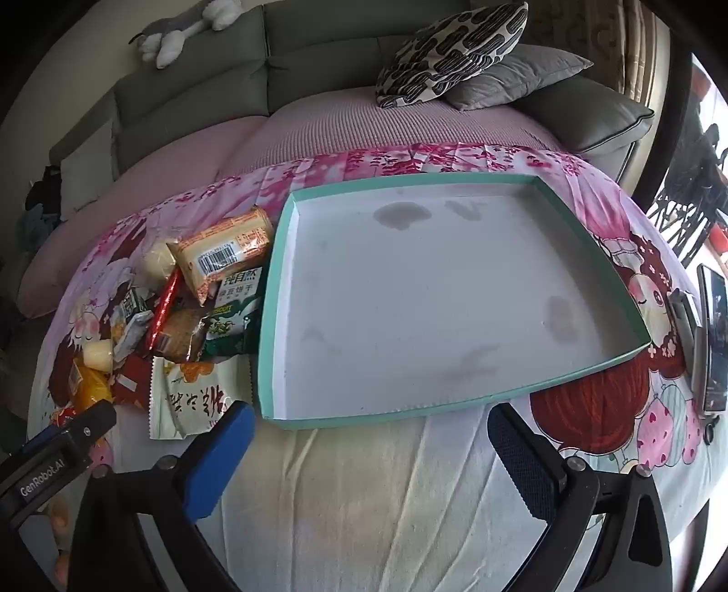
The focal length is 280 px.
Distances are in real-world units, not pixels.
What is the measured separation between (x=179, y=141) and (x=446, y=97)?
882 millimetres

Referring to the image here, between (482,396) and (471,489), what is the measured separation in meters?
0.059

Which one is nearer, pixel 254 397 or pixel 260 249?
pixel 254 397

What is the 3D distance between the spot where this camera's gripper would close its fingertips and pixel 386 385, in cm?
5.3

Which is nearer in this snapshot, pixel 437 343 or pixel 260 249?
pixel 437 343

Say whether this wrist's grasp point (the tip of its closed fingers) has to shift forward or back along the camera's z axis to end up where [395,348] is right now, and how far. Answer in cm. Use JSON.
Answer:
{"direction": "forward", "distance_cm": 6.5}

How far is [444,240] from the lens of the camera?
0.247 meters

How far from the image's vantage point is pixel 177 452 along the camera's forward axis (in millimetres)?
164

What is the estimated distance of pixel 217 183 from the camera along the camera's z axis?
38.8 cm

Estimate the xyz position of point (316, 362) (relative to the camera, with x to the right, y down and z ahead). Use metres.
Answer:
(-0.036, 0.029, 0.194)

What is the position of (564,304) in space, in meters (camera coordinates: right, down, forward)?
(0.167, -0.014, 0.197)

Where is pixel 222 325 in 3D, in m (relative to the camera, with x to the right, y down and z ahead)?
(-0.111, 0.003, 0.192)

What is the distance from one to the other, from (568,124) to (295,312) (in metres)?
0.657

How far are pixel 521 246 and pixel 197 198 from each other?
46.6 centimetres

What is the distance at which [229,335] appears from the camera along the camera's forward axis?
19.1 cm

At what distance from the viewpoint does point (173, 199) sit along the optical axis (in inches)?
15.30

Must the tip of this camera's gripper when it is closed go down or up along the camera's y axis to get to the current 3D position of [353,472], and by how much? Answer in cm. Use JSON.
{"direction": "down", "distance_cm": 5.6}

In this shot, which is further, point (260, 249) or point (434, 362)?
point (260, 249)

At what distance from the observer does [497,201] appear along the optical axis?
0.903 ft

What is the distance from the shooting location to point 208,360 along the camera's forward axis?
19.1 centimetres

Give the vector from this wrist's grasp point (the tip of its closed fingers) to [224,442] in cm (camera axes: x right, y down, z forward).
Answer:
(-4.9, 0.4, -5.1)

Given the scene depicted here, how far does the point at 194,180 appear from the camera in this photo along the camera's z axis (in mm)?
466

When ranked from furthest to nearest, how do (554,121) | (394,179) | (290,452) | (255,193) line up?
(554,121) > (255,193) > (394,179) > (290,452)

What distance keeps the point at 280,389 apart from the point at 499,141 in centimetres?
51.2

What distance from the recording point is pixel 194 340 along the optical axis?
20.0cm

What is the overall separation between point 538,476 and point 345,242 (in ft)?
0.783

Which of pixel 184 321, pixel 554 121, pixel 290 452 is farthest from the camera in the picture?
pixel 554 121
